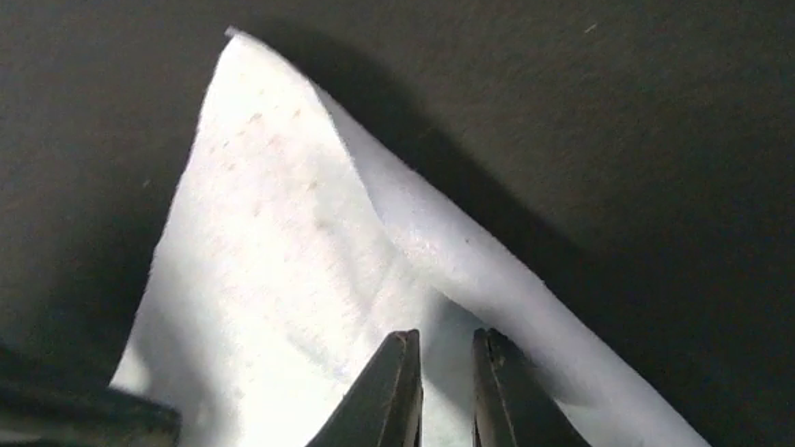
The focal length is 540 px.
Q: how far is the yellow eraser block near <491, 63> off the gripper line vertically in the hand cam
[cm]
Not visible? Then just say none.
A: none
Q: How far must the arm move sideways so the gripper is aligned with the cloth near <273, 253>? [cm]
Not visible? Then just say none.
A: 3.7cm left
